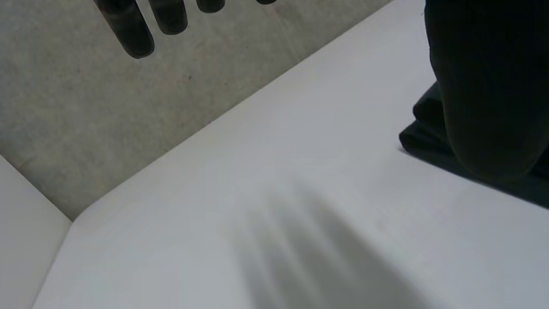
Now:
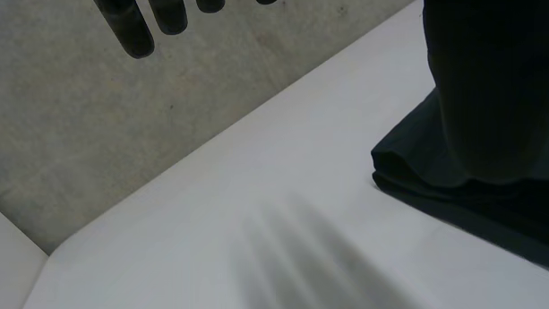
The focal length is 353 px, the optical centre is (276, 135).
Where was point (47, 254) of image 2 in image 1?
[71, 221]
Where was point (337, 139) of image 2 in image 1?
[360, 107]
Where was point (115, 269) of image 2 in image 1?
[139, 233]
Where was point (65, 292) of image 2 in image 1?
[92, 254]
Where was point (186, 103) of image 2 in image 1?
[204, 74]
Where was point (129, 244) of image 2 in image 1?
[151, 210]
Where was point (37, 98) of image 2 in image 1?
[58, 67]
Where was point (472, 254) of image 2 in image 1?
[506, 215]
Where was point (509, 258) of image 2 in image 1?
[546, 218]
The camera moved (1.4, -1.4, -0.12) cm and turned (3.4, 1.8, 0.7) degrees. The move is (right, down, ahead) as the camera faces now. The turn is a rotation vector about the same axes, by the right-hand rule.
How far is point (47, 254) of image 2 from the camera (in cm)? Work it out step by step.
Same point in image 1: (71, 221)
Lens distortion: small
Corrected for the turn = (71, 221) rotated by (-3.4, -1.8, -0.7) degrees = (53, 248)
Parallax in x = 53 - 47 = 6 px, too small to triangulate
Depth by eye: about 68.1 cm
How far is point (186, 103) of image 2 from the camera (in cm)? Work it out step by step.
Same point in image 1: (204, 74)
Lens distortion: small
Corrected for the turn = (204, 74) rotated by (-3.4, -1.8, -0.7) degrees = (192, 96)
Parallax in y = 96 - 103 = -7 px, too small to triangulate
Depth by eye: about 70.7 cm
